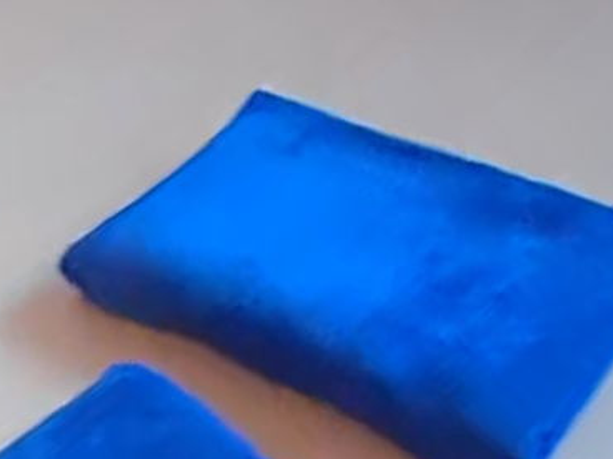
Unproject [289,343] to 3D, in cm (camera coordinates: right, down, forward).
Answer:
(-0.9, 5.9, 58.1)

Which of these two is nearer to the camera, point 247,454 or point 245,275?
point 247,454

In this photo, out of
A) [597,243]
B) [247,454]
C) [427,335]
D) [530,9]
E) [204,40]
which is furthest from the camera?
[204,40]

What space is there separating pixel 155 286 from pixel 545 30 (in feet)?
2.20

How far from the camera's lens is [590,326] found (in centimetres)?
57.9

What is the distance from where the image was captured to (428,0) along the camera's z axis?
128.7 cm

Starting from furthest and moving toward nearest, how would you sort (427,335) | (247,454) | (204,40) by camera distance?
1. (204,40)
2. (427,335)
3. (247,454)

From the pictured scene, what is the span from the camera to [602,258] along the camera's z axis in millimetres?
627

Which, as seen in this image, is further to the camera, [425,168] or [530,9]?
[530,9]

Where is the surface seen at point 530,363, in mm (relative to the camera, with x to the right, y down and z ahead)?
(114, 68, 560)

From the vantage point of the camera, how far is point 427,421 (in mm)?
552

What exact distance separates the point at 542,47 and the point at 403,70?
229 millimetres

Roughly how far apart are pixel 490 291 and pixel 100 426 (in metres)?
0.22

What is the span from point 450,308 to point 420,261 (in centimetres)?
4.0

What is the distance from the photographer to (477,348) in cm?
56.8

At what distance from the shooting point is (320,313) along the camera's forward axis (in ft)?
1.90

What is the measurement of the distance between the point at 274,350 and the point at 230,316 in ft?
0.10

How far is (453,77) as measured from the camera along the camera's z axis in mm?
1296

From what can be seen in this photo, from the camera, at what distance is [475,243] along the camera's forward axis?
2.073 feet

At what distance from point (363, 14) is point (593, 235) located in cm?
77.1

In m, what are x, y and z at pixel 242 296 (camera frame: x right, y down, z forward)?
(-0.034, 0.035, 0.588)

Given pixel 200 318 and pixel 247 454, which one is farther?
pixel 200 318

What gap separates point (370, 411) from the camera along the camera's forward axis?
0.57 m
